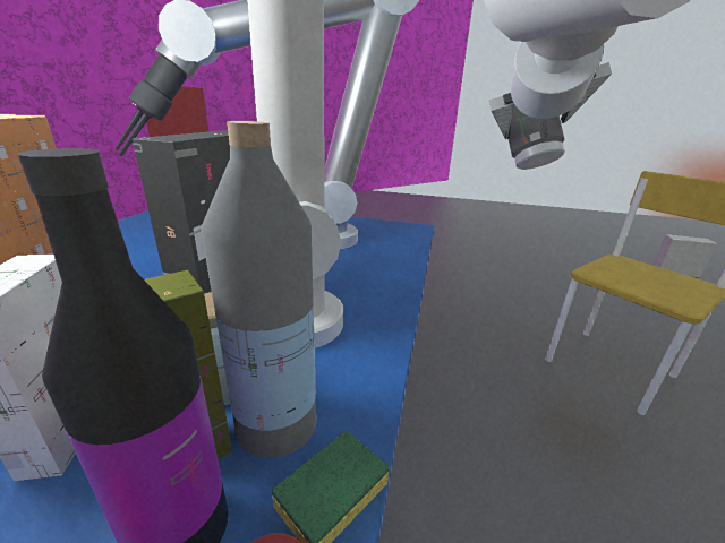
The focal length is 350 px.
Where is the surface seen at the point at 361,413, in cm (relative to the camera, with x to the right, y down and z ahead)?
(-0.1, 16.6, 41.2)

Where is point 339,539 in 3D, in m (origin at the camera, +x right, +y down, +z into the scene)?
(-0.019, 0.222, 0.292)

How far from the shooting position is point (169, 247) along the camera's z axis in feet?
1.504

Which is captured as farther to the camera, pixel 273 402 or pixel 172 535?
pixel 273 402

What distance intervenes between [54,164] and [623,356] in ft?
7.074

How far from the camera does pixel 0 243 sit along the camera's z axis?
15.50 inches

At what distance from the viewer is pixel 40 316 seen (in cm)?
31.2

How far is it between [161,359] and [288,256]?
4.38 inches

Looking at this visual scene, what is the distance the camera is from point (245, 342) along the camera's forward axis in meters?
0.294

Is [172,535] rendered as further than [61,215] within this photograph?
Yes

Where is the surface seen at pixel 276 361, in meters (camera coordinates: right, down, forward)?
(-0.074, 0.078, 0.306)

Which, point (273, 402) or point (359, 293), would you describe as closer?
point (273, 402)

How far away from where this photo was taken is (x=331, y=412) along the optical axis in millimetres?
411

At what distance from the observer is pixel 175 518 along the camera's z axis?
23.9 centimetres

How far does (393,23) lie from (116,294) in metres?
0.754

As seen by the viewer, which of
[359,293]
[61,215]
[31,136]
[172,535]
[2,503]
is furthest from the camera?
[359,293]

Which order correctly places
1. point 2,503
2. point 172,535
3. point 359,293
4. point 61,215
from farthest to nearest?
point 359,293 > point 2,503 > point 172,535 > point 61,215

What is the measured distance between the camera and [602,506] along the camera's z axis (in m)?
1.063

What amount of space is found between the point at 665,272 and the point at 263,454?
184.0 cm

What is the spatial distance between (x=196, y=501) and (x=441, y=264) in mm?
2511

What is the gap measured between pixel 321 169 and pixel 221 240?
8.86 inches

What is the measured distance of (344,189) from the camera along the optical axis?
0.808 m

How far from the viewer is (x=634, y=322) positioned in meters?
2.003
